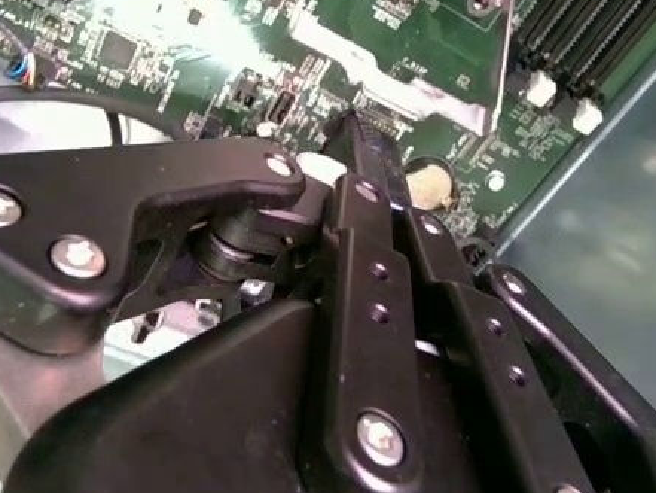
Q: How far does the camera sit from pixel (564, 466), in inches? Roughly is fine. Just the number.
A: 3
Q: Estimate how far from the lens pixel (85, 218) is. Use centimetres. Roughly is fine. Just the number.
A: 8
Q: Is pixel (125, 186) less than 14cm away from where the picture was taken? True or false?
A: true
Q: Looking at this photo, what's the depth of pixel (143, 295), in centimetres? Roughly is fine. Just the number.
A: 10
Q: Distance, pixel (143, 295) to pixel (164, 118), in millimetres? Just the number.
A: 117
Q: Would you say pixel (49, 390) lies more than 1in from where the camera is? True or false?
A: true
